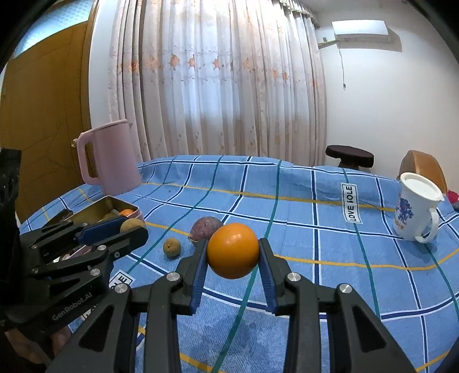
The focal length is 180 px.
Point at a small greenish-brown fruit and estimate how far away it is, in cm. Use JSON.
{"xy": [171, 247], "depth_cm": 22.2}
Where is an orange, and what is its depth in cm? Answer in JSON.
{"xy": [233, 250], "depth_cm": 10.1}
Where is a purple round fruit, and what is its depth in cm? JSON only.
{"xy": [207, 229], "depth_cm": 21.5}
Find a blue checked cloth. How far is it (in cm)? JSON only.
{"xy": [315, 244], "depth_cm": 22.6}
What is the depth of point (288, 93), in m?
1.542
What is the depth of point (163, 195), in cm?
41.3
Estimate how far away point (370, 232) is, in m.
0.228
